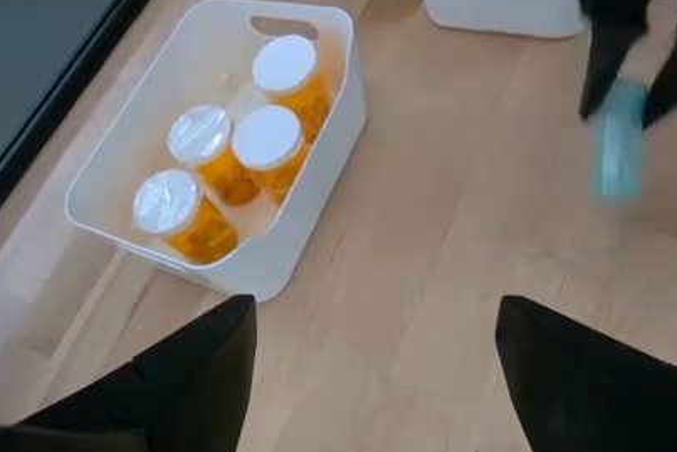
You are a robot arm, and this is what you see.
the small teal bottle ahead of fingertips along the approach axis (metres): 0.202
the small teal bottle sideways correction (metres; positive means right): 0.150
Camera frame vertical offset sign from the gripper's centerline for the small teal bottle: up
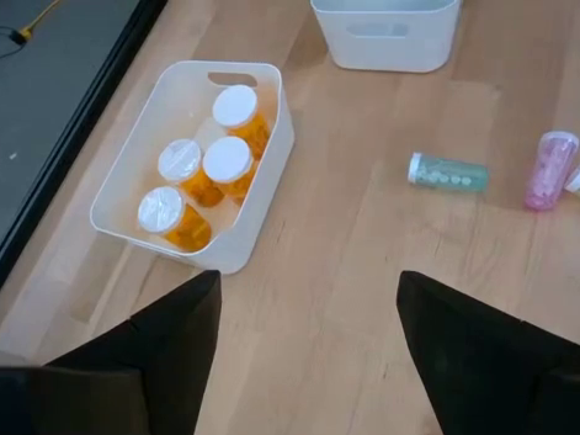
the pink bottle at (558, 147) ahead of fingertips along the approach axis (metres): 0.231
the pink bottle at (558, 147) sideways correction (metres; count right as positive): 0.225
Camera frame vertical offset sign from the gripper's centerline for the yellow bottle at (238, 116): up
